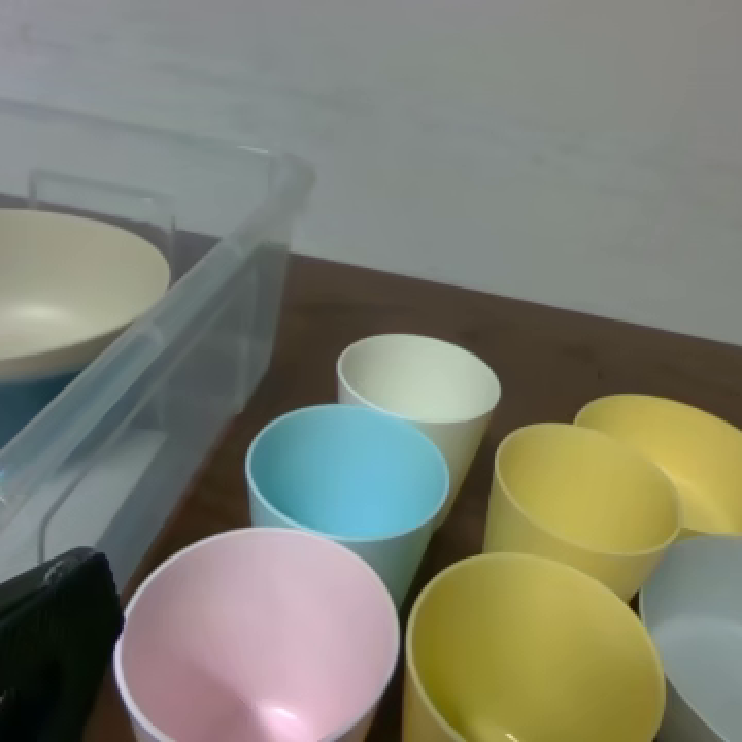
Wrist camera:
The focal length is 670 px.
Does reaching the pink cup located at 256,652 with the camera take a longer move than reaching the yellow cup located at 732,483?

no

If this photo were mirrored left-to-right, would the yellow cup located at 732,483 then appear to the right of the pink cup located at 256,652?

no

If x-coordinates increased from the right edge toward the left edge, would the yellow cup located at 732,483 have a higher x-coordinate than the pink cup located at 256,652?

no

